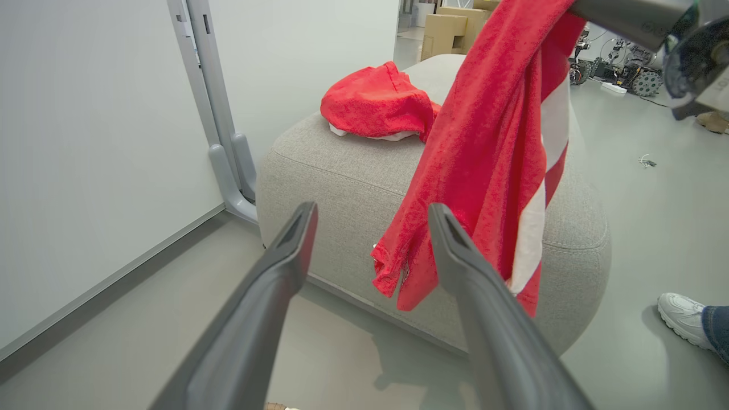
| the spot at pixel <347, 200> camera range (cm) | 39.9 |
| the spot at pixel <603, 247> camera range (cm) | 32.4 |
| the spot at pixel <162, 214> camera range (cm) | 58.5 |
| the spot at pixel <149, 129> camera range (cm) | 51.4 |
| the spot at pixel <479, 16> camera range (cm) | 246.9 |
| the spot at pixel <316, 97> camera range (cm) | 92.8 |
